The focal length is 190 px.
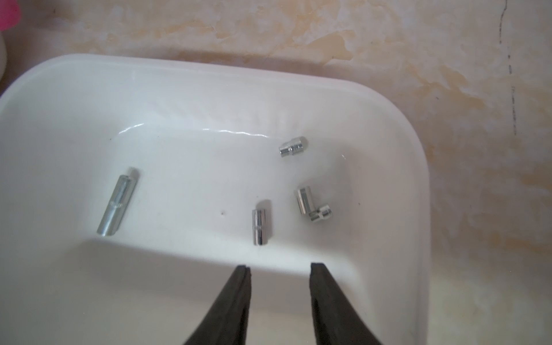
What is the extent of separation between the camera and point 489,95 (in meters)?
0.173

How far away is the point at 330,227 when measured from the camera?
157 millimetres

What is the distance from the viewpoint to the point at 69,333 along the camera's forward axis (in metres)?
0.157

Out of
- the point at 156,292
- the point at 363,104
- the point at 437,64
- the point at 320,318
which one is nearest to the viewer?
the point at 320,318

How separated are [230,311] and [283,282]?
3.73 inches

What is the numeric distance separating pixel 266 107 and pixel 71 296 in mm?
215

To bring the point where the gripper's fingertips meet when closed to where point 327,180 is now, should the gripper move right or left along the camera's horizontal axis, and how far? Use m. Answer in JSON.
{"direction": "right", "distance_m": 0.042}

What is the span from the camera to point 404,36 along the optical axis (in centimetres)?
18.3

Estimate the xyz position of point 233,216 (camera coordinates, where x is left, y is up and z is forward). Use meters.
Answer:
(0.037, -0.037, 0.163)

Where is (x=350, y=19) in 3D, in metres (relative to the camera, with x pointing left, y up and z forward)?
(-0.071, 0.135, 0.187)

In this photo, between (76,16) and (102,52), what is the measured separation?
0.164 ft

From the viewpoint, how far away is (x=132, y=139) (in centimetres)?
17.1

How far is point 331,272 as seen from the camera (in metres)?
0.153

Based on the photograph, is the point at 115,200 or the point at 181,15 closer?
the point at 115,200

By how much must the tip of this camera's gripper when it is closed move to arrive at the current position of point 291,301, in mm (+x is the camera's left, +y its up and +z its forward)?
(-10, -47, 59)

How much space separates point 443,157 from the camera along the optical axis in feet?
0.548

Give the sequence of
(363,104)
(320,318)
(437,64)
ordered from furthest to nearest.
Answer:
1. (437,64)
2. (363,104)
3. (320,318)

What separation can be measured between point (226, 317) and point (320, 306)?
0.039m

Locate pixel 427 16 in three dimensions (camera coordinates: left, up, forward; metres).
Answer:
(-0.144, 0.137, 0.185)

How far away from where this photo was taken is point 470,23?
7.22 inches

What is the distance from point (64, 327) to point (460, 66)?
40.1 cm

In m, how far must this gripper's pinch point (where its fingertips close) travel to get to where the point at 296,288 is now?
0.072

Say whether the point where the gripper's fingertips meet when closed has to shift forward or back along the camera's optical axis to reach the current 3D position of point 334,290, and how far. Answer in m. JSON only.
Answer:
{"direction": "back", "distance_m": 0.017}

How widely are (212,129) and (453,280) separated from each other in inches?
9.06

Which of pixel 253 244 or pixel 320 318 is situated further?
pixel 253 244

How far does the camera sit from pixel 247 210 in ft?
0.534

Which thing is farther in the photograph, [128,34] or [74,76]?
[128,34]
